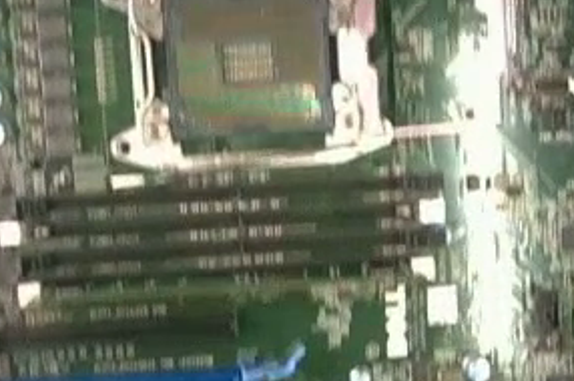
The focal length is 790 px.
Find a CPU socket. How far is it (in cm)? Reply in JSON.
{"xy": [255, 77], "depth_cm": 28.6}
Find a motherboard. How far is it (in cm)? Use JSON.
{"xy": [237, 119], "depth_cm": 28.7}
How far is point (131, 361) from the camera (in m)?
0.294
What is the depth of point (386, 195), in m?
0.291
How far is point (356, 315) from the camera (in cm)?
29.9
